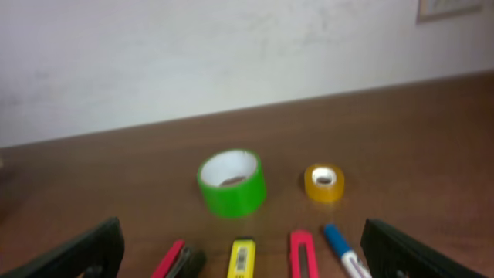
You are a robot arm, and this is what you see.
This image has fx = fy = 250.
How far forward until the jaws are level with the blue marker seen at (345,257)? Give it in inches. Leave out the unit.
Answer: 4
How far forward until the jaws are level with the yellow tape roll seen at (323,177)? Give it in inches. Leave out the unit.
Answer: 9
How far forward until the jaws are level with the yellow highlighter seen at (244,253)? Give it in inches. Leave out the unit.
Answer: 5
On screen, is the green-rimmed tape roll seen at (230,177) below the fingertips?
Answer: no
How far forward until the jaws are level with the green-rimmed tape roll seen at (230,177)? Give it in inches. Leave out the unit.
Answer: 10
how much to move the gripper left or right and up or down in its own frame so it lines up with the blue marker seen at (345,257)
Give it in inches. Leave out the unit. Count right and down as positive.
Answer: 4, 5
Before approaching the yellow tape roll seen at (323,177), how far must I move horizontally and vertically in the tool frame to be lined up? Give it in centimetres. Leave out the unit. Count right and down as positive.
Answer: 11, 12
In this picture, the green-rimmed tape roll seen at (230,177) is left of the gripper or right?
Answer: left
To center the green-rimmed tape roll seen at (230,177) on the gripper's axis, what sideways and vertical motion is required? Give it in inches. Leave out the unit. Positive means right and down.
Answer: -1, 6
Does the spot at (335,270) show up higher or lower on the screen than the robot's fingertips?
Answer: lower
